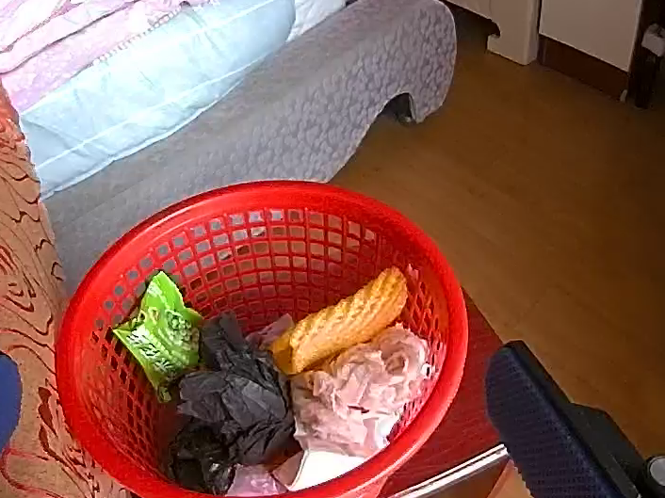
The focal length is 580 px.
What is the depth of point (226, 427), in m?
0.299
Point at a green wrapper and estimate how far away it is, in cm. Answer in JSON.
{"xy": [163, 332], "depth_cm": 33.4}
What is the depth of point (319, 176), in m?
1.113
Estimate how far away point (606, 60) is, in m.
1.243
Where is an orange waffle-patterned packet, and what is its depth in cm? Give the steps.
Location: (347, 317)
Edge pixels: (276, 365), (408, 286)
Size in pixels = sqrt((408 - 276)^2 + (365 - 286)^2) = 154 px
True size: about 8.5 cm
Depth = focal length * true size / size in pixels = 580 * 8.5 / 154 = 32.0 cm
